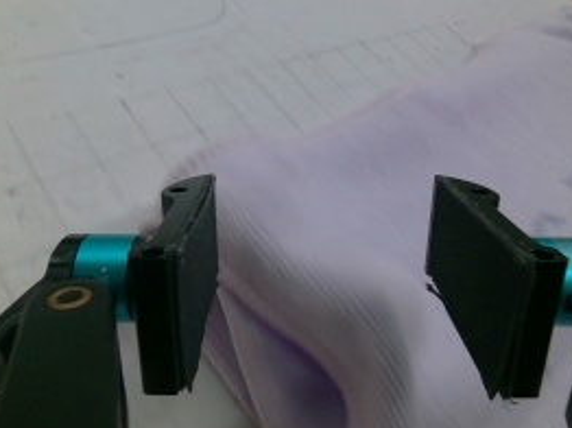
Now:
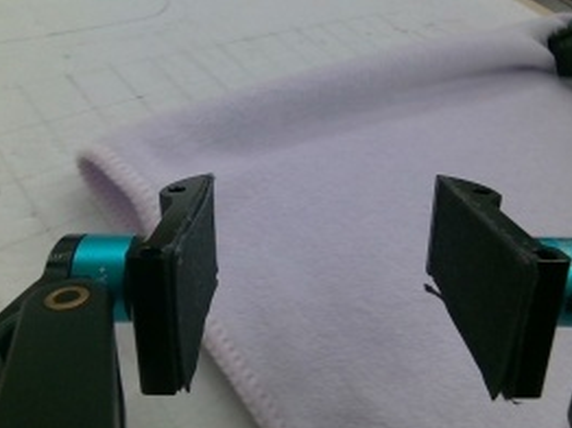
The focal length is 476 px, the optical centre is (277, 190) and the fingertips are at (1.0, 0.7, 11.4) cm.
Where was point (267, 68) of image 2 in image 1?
[334, 94]
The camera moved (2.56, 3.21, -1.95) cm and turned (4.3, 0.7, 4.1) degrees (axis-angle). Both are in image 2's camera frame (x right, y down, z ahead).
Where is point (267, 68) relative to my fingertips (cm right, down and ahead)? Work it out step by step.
Match in image 1: (334, 94)
Lens distortion: small
Corrected for the turn = (334, 94) rotated by (-4.3, -0.7, -4.1) degrees = (322, 127)
Shift in y = 127 - 68 = 59 px
Pixels from centre = 127 - 190 = -63 px
Depth = (focal length · move down - pixels from centre · move ahead) / shift = (476 · 3.21 - (-63) · (-1.95)) / 59 = (1527.96 - 122.85) / 59 = 1405.11 / 59 = 23.8 cm
Right of the camera = (x - centre x) · depth / focal length = (267 - 277) · 23.8 / 476 = -0.5 cm
Down from the camera = (y - centre y) · depth / focal length = (68 - 190) · 23.8 / 476 = -6.1 cm
From the fingertips = (right, down, depth) - fingertips = (-0.5, -6.1, 23.8) - (1.0, 0.7, 11.4) = (-1.5, -6.8, 12.4) cm
Would the fingertips close on that exact spot? no
